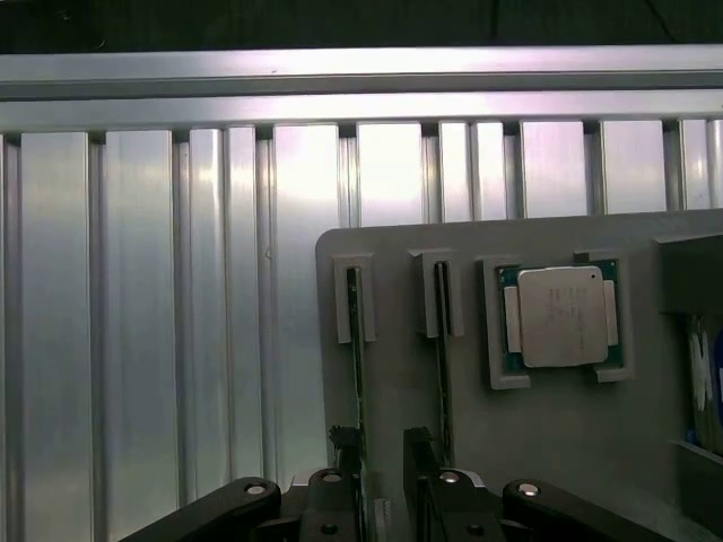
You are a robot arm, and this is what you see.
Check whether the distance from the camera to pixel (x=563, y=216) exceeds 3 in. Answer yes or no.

yes

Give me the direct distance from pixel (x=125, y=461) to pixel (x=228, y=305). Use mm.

88

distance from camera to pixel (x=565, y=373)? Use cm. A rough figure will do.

20

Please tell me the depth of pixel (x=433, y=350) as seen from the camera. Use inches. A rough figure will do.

8

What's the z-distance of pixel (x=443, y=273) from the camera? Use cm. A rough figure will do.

18

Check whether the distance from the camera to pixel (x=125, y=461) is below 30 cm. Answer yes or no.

yes

